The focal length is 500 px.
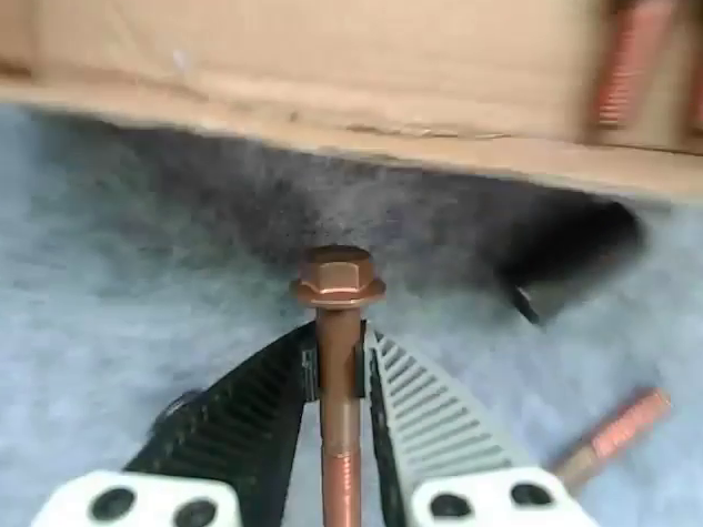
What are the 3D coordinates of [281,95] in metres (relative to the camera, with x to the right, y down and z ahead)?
(-0.016, -0.038, 0.113)

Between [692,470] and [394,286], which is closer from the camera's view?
[394,286]

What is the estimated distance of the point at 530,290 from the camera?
121 millimetres

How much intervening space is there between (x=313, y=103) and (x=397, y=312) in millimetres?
57

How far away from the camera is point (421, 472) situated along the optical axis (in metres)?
0.08

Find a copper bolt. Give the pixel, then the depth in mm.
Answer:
(337,373), 109 mm

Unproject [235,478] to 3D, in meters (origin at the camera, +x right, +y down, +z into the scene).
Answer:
(-0.018, 0.033, 0.077)

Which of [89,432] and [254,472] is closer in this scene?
[254,472]

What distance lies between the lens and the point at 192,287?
12.6 cm

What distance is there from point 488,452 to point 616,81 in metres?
0.09

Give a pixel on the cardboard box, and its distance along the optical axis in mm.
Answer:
(329, 62), 112 mm

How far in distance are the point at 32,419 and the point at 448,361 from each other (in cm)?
11.1

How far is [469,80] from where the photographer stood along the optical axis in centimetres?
11.6

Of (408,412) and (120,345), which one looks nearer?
(408,412)

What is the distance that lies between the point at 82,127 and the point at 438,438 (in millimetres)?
100

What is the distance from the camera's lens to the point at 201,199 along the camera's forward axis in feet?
0.39

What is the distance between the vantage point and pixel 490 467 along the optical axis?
7.8cm

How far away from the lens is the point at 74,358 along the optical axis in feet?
0.42

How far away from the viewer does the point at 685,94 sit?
121 millimetres
